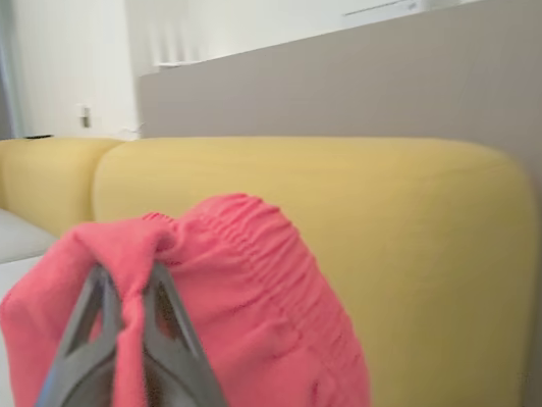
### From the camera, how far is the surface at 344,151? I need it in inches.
35.2

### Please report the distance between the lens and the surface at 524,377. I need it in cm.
94.9

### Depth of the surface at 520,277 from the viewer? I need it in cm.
88.2

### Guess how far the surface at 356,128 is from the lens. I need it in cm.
116.0

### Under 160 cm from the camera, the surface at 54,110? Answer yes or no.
no

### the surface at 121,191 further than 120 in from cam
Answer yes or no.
no

